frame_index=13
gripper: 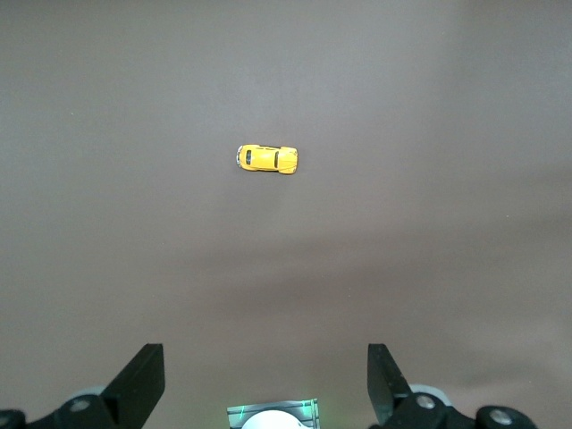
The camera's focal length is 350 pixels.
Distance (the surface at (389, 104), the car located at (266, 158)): 24 centimetres.
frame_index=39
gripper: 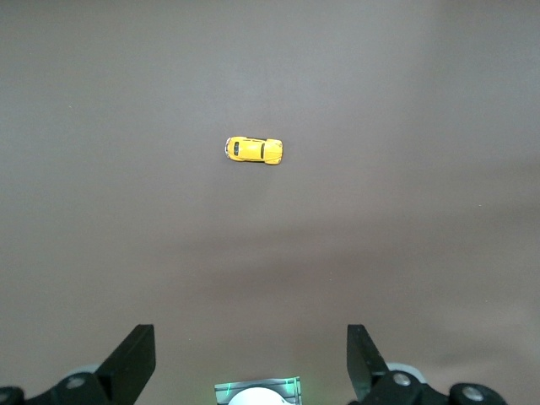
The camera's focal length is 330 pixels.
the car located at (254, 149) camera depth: 62 centimetres.
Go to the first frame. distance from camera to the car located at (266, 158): 62 centimetres.
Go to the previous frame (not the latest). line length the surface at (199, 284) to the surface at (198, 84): 37 centimetres.
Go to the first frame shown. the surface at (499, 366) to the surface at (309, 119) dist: 66 centimetres.
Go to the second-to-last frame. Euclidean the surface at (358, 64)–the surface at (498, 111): 27 centimetres.
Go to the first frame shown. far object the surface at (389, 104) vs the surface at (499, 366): The surface at (499, 366).
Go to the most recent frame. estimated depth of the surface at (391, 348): 73 centimetres.
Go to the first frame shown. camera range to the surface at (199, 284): 69 centimetres.
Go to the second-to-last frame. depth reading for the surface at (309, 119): 63 centimetres.
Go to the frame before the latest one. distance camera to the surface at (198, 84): 61 centimetres.
